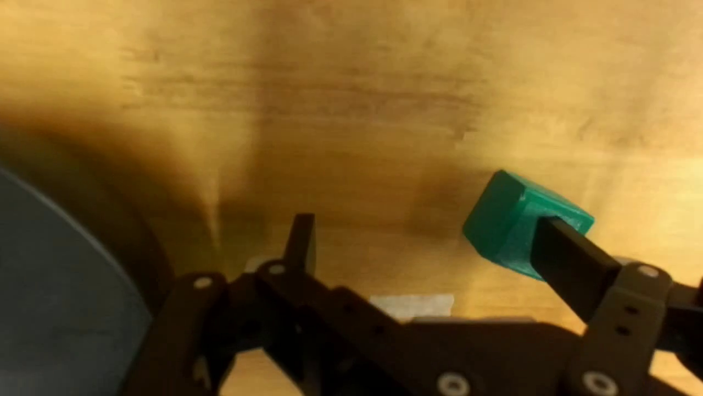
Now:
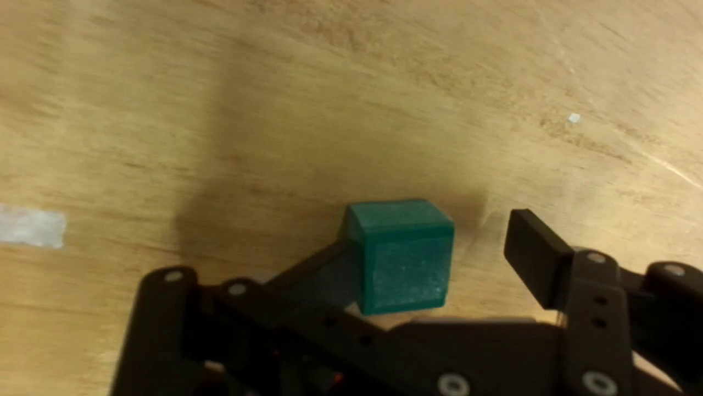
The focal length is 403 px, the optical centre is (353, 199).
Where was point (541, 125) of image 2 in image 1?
out of view
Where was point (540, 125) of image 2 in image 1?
out of view
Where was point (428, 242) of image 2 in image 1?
moved
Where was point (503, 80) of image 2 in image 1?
out of view
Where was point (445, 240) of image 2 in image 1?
moved
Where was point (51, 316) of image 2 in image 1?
hidden
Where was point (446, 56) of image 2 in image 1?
out of view
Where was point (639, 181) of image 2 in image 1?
out of view
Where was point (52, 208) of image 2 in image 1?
[443, 294]
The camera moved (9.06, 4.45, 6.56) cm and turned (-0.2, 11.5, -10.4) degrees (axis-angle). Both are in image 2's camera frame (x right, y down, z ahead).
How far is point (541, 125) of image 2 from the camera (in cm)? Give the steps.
In image 1: out of view, so can't triangulate
Estimated depth ≈ 16.1 cm
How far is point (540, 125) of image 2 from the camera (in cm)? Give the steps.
In image 1: out of view, so can't triangulate
Estimated depth ≈ 16.1 cm
